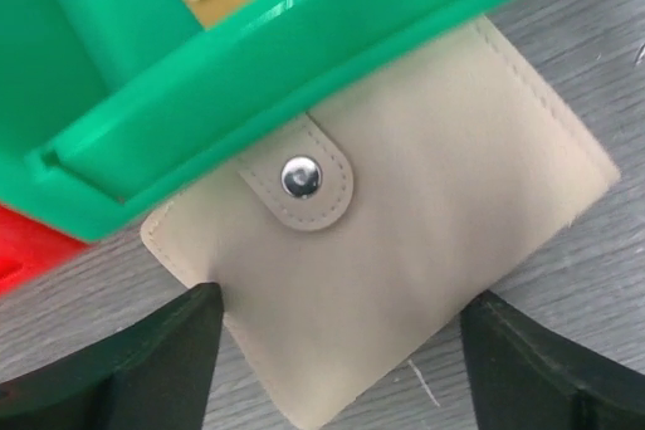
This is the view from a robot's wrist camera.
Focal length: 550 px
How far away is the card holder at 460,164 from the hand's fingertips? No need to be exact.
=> Roughly 5 cm
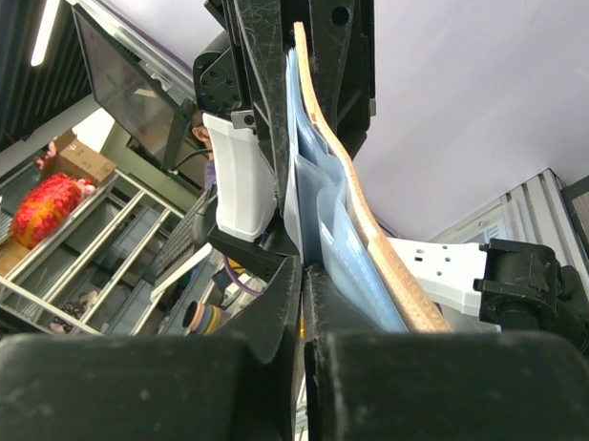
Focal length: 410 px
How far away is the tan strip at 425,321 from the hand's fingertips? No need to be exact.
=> Roughly 7 cm
